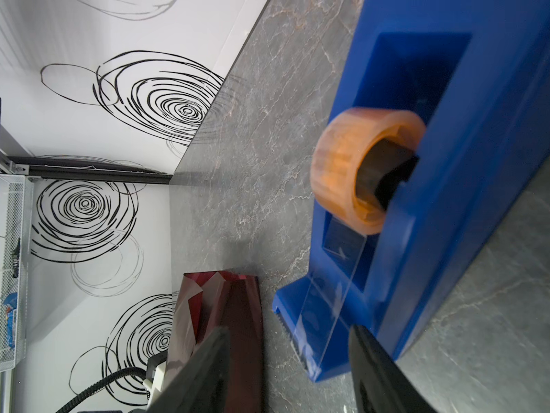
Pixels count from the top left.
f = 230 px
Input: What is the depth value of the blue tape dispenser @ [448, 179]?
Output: ~6.1 cm
